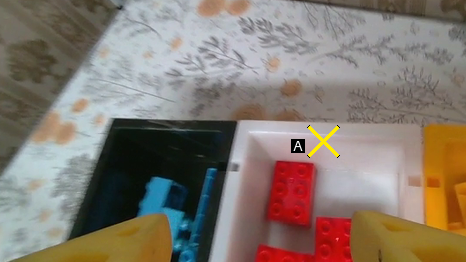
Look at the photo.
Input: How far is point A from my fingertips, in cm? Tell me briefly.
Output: Point A lies roughly 14.2 centimeters from the fingertips.
